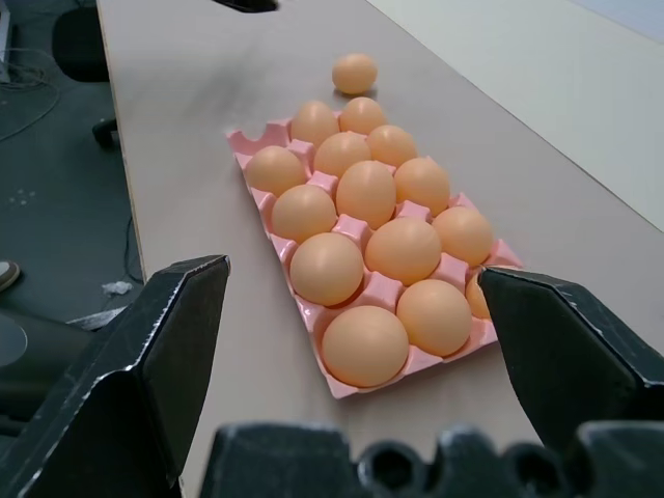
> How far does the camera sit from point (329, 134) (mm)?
330 millimeters.
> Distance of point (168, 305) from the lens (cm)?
6.7 centimeters.
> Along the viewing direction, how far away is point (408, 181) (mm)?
283 millimeters.
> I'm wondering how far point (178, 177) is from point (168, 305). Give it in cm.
28.5 centimeters.
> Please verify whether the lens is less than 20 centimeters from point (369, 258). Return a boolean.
False
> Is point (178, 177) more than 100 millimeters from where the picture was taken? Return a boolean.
True
